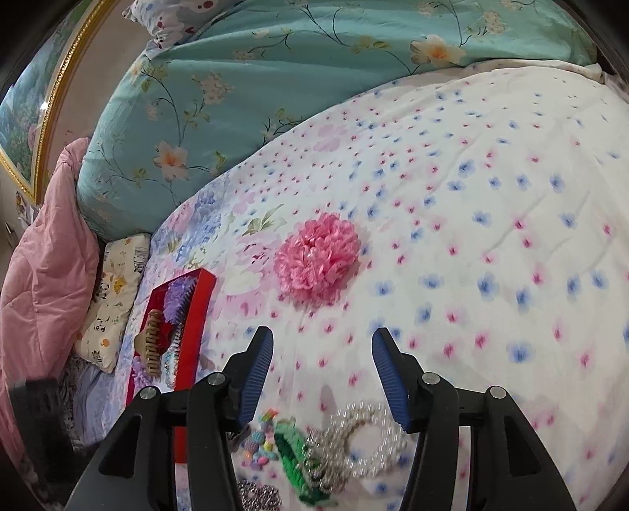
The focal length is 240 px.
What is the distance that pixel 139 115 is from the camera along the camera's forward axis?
0.321m

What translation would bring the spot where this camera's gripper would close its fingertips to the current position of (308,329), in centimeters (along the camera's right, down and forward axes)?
(-1.1, 1.8, 8.7)

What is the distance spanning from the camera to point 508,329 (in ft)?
0.367

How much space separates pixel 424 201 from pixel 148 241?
747 millimetres

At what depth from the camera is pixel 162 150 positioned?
1.306 feet

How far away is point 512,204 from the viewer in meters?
0.143

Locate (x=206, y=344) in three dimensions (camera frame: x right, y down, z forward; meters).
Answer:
(-0.150, 0.100, 0.288)

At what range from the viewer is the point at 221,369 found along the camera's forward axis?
0.836 feet

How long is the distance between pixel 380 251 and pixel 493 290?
105mm

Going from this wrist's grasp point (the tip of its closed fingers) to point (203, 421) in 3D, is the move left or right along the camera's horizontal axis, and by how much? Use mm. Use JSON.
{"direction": "left", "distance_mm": 35}

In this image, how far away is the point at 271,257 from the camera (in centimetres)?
30.9

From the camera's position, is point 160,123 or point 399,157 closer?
point 399,157

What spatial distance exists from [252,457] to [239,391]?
183mm

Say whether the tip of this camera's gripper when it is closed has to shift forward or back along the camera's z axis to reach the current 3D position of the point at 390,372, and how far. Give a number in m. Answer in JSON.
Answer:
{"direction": "back", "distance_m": 0.042}

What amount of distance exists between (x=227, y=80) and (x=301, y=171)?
0.744 feet

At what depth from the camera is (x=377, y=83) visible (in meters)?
0.318

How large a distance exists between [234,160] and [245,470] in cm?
50.8

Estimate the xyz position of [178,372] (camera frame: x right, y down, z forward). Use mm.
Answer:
(-177, 128, 249)

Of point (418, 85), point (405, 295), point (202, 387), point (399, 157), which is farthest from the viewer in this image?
point (418, 85)

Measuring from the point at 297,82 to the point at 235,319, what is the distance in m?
0.387

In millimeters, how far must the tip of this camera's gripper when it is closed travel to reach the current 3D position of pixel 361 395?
60

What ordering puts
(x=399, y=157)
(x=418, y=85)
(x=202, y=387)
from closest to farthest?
(x=202, y=387), (x=399, y=157), (x=418, y=85)

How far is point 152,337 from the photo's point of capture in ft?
1.095

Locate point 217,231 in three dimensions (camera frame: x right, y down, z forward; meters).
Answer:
(-0.189, -0.071, 0.421)

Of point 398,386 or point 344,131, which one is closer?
point 398,386

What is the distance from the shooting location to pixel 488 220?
6.03 inches

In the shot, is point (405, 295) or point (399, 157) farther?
point (399, 157)
